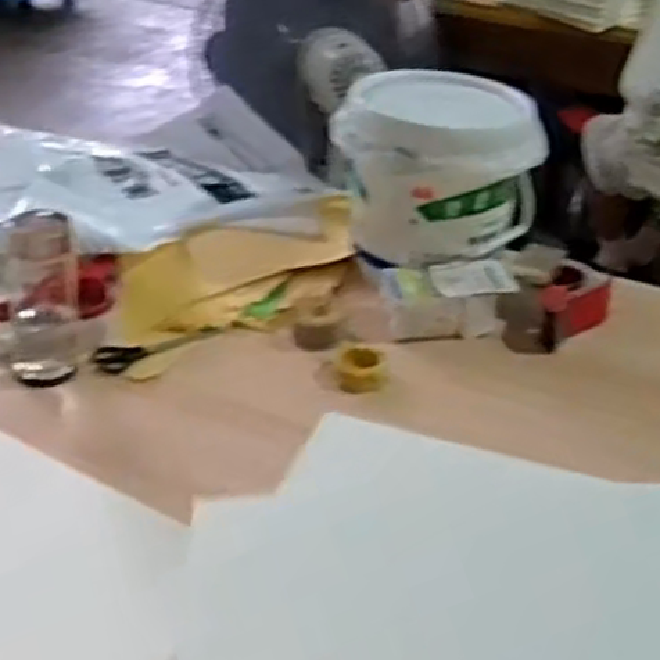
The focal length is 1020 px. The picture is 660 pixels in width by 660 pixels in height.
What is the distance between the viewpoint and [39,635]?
2.762 ft

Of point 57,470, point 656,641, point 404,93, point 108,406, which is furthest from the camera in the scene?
point 404,93

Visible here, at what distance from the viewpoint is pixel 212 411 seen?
3.840 feet

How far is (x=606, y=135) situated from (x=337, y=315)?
4.332 feet

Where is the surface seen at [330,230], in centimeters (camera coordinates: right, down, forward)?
(0.2, -14.8, 149.8)

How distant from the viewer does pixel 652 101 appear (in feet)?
6.47

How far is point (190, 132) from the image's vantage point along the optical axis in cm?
175.7

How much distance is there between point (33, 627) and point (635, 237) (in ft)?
6.89

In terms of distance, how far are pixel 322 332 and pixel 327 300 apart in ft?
0.20

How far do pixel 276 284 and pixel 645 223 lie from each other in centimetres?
150.3

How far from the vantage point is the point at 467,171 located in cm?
125.9

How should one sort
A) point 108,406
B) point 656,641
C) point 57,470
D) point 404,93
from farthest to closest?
point 404,93, point 108,406, point 57,470, point 656,641

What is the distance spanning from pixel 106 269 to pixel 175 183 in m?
0.26

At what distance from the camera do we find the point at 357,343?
128.2cm

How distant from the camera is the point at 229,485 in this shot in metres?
1.06

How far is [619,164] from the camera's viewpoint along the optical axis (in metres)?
2.29

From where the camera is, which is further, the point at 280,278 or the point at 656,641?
the point at 280,278

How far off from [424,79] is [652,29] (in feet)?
2.62

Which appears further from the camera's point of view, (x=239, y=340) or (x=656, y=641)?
(x=239, y=340)

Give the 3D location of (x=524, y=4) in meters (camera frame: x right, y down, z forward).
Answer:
(0.540, -0.905, 2.706)

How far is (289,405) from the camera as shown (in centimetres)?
116.7

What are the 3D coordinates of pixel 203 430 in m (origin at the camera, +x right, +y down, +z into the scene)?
(-0.132, 0.101, 1.141)

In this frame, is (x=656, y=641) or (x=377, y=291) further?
(x=377, y=291)
